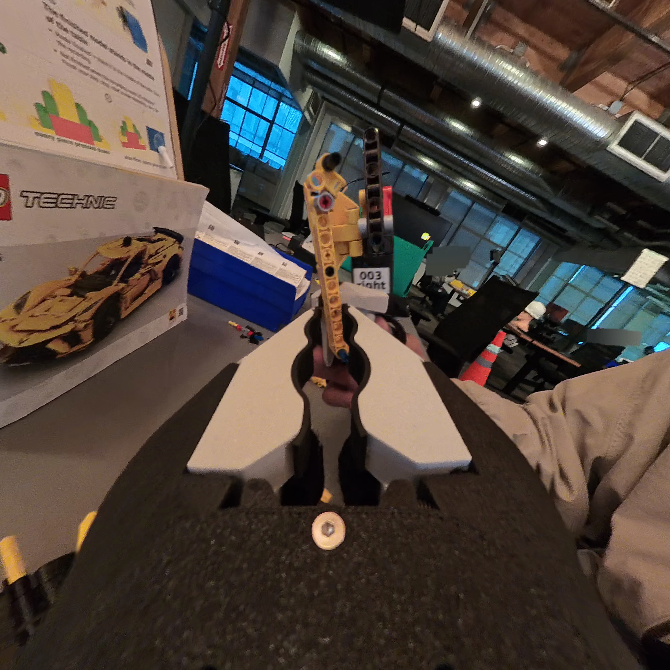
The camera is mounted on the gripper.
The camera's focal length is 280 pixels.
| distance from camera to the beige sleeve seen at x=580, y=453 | 13.6 inches. |
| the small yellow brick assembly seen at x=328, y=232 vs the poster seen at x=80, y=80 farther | The poster. |
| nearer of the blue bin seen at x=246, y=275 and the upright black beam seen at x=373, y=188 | The upright black beam. |
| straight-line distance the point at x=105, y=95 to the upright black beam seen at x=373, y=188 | 12.6 inches. |
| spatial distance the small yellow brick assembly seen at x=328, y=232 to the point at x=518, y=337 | 146.8 inches. |
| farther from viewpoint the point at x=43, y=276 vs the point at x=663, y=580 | The point at x=663, y=580. |
